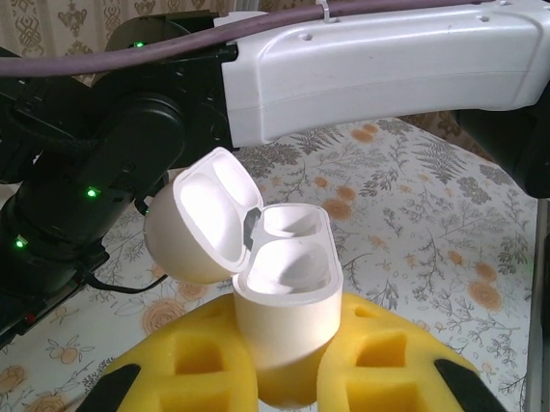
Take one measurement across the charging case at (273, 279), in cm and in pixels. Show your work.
True size: about 4.2 cm
Edges: (187, 170), (325, 345)
Size in the image = sqrt((325 - 187)^2 + (345 - 170)^2) = 223 px
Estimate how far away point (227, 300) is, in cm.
8.3
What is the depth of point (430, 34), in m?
0.184
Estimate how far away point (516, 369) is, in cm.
37.3
